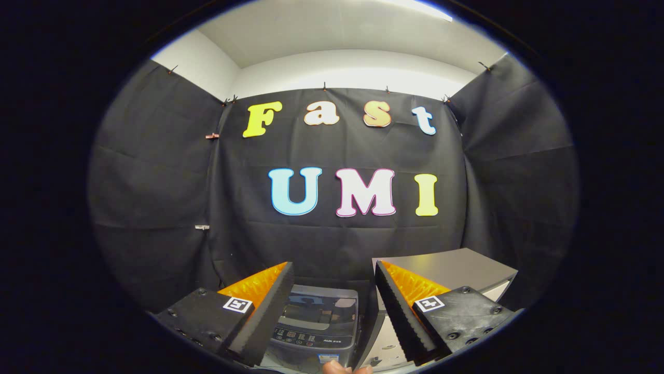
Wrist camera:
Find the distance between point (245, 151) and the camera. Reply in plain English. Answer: From the lens, point (245, 151) is about 1031 mm away.
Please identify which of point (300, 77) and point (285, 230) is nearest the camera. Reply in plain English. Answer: Looking at point (300, 77) and point (285, 230), the camera sits closer to point (285, 230).
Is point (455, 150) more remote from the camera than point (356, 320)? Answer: Yes
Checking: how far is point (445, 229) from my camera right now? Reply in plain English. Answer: The distance between the lens and point (445, 229) is 926 mm.
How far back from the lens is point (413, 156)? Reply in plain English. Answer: Point (413, 156) lies at roughly 1034 mm from the camera.
